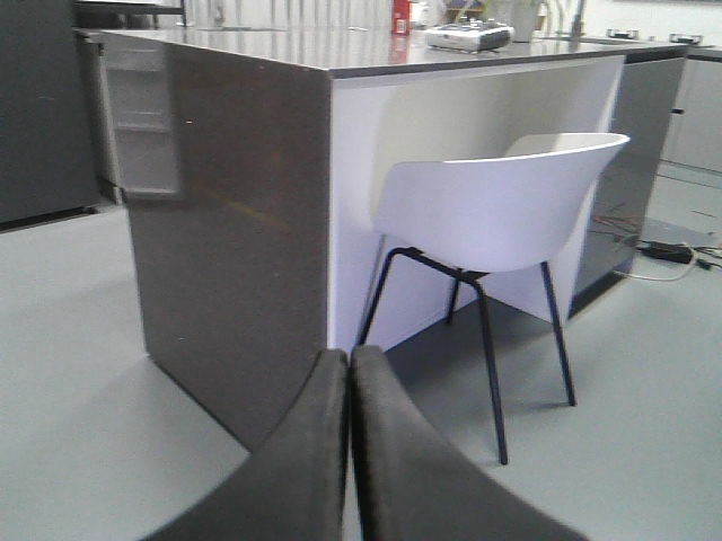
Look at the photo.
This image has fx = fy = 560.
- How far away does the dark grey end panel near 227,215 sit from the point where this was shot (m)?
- 1.136m
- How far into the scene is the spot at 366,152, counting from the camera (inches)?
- 53.6in
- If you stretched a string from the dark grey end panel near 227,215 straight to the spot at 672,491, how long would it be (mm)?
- 1202mm
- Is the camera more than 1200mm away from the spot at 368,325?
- yes
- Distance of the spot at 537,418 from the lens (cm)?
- 152.7cm
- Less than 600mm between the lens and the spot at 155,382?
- no
